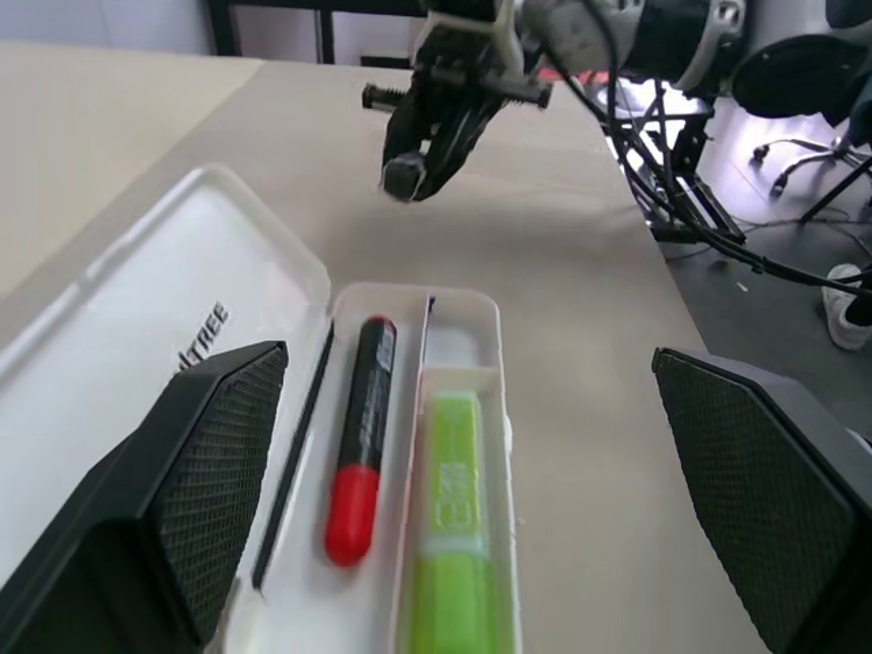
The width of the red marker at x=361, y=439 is 1.7 cm.
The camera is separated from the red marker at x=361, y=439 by 21.6 cm.
